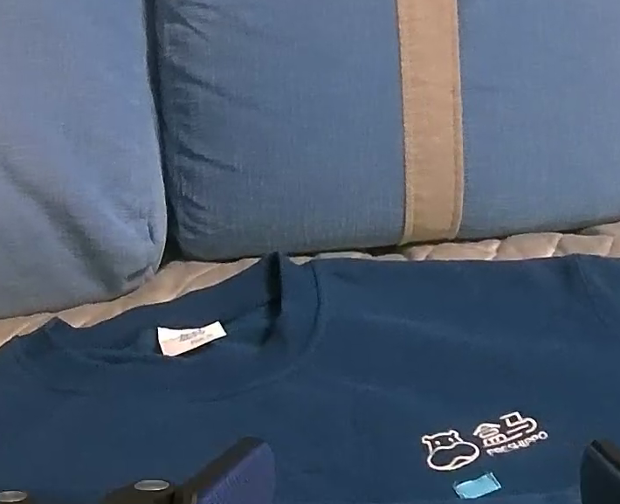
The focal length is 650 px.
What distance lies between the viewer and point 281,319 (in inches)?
14.85

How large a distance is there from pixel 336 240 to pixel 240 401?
0.561 feet

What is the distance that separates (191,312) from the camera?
39.6cm

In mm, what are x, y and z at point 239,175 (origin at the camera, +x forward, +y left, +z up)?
(439, 49, 52)

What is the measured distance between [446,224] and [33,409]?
0.308 m

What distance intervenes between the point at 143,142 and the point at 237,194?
0.075m

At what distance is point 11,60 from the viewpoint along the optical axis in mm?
389

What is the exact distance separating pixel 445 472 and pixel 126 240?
0.850ft

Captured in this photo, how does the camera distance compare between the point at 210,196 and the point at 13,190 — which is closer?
the point at 13,190

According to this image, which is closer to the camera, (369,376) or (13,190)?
(369,376)

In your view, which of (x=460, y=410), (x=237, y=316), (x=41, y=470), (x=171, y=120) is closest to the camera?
(x=41, y=470)

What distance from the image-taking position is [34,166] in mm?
397

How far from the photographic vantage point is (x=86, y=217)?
0.412 m

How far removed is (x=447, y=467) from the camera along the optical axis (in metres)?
0.283

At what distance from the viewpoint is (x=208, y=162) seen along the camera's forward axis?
1.437 ft

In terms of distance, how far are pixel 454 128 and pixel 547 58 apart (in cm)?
9.1

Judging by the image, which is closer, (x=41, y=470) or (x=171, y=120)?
(x=41, y=470)

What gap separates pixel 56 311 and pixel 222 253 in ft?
0.420

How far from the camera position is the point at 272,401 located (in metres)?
0.326

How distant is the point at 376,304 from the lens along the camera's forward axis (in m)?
0.392

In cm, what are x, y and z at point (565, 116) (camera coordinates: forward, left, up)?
(45.1, -18.8, 10.5)

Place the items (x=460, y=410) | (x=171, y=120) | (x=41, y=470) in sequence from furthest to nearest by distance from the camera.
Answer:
(x=171, y=120) → (x=460, y=410) → (x=41, y=470)

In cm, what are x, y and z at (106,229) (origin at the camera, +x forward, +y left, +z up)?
(41.8, 13.6, 1.6)
